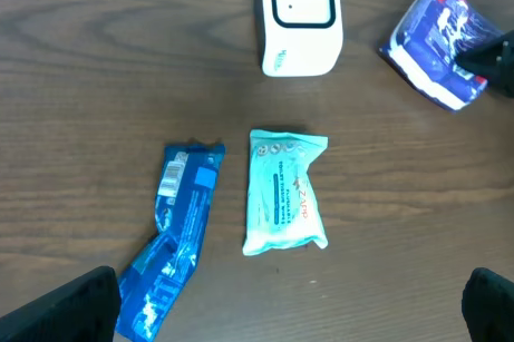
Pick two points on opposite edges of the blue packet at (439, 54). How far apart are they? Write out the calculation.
True size ≈ 12.8 cm
Endpoints: (412, 83), (478, 14)
Apparent size = √((478 - 412)² + (83 - 14)²) = 95 px
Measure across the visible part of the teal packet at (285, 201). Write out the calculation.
True size ≈ 12.0 cm
Endpoints: (285, 133), (285, 248)
Apparent size = 248 - 133 = 115 px
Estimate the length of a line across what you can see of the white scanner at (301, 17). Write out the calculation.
True size ≈ 8.5 cm
Endpoints: (263, 17), (340, 17)
Apparent size = 340 - 263 = 77 px
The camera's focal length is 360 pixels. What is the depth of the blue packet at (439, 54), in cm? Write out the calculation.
Depth = focal length · true size / apparent size = 360 · 12.8 / 95 = 48.5 cm
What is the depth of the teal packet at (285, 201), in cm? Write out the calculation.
Depth = focal length · true size / apparent size = 360 · 12.0 / 115 = 37.6 cm
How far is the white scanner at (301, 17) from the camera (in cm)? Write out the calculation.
Depth = focal length · true size / apparent size = 360 · 8.5 / 77 = 39.7 cm
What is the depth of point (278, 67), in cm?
41.6
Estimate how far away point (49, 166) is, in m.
0.344
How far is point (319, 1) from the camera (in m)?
0.392
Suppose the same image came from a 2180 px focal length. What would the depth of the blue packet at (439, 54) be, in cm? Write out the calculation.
Depth = focal length · true size / apparent size = 2180 · 12.8 / 95 = 293.7 cm
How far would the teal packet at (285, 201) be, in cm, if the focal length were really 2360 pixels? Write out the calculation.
Depth = focal length · true size / apparent size = 2360 · 12.0 / 115 = 246.3 cm
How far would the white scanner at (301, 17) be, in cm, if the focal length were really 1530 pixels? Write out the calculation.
Depth = focal length · true size / apparent size = 1530 · 8.5 / 77 = 168.9 cm
